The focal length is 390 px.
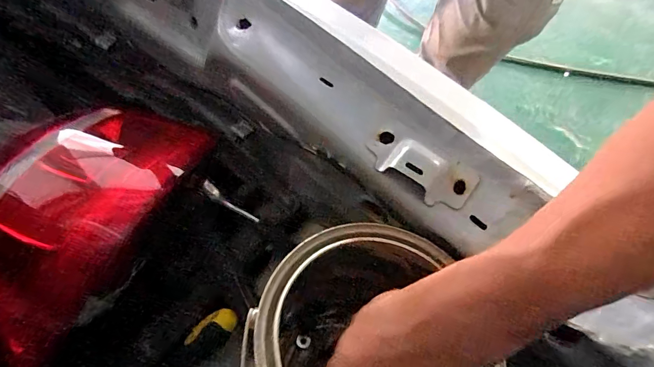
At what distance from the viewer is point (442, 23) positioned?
602mm

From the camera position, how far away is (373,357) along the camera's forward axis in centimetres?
22.8

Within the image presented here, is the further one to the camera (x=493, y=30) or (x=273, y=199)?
(x=493, y=30)

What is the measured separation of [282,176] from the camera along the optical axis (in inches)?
18.87

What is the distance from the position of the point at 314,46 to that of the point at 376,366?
268mm

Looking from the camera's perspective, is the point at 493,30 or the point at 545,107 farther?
the point at 545,107

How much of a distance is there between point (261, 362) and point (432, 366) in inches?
3.86

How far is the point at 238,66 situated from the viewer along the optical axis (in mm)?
374

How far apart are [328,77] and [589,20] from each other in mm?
1647

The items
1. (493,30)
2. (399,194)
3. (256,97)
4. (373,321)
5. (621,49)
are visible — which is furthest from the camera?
(621,49)

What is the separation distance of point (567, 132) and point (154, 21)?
1.23 metres

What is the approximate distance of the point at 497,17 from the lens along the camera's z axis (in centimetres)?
54.2

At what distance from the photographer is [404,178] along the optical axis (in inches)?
11.39

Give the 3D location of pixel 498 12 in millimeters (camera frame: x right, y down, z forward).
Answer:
(235, -234, 535)

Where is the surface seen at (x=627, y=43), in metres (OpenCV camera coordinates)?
(1.130, -0.527, 1.473)

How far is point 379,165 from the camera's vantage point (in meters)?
0.30

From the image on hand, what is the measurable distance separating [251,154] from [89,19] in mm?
288

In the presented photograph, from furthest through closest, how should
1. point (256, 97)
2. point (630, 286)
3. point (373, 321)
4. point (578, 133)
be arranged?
point (578, 133)
point (256, 97)
point (373, 321)
point (630, 286)

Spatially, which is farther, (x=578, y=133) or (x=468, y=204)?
(x=578, y=133)

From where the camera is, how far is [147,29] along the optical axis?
0.45 m

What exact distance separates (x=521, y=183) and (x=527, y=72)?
3.890 ft

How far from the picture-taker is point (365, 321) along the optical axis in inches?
9.65

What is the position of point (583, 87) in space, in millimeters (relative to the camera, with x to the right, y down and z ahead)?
(837, -312, 1279)
